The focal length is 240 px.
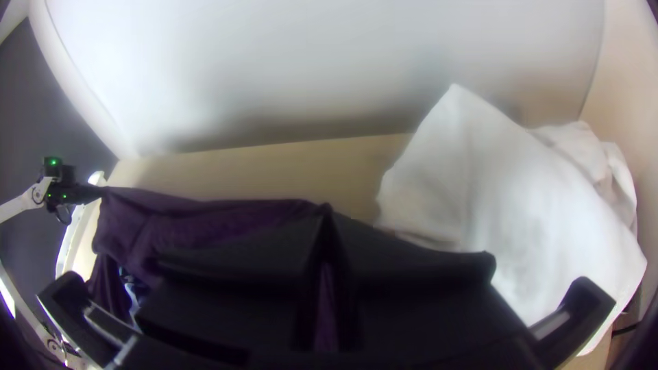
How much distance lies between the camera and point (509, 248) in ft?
0.403

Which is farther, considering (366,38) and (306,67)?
(306,67)

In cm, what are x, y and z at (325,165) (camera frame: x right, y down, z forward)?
(-0.5, 1.1, 31.1)

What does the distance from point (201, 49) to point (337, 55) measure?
1.071ft

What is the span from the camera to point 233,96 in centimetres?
56.8

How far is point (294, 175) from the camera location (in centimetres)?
31.6

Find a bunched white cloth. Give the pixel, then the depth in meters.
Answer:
[507, 199], 0.138 meters

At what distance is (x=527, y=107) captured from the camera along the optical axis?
0.411 meters

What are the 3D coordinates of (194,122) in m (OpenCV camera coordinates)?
(-0.448, -0.115, 0.683)

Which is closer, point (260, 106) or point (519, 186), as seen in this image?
point (519, 186)

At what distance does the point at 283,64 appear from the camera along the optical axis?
472 mm

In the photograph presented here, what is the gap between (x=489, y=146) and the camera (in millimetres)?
163

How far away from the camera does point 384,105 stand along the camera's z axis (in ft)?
1.676

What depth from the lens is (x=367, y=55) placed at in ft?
1.390

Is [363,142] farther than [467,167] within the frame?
Yes

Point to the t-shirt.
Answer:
(185, 219)

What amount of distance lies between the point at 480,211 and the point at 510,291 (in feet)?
0.225

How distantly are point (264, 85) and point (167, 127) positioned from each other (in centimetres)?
51.5

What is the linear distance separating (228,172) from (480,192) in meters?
0.348
